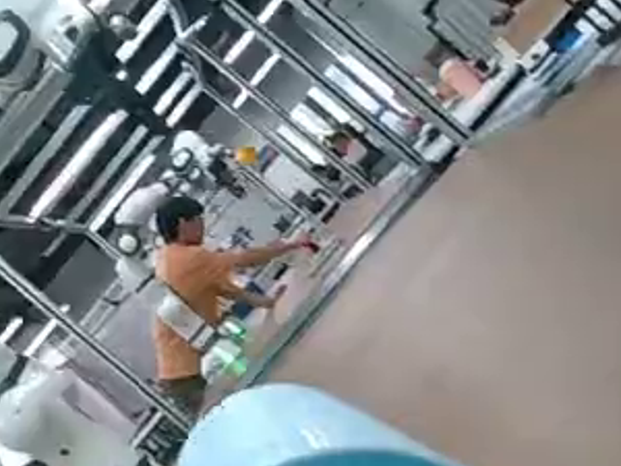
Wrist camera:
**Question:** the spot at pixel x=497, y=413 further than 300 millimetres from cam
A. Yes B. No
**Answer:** A.

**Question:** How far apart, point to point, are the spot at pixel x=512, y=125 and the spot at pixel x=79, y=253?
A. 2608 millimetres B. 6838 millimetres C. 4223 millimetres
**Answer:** C.

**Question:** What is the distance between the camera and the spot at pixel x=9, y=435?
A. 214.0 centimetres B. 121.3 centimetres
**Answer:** B.

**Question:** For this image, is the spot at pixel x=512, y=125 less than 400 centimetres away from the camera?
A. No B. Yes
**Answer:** B.

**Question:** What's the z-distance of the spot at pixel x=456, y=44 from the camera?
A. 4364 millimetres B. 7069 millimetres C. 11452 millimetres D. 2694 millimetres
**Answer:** A.

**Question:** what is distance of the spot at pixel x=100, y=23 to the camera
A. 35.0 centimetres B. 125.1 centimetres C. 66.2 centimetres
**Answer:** B.

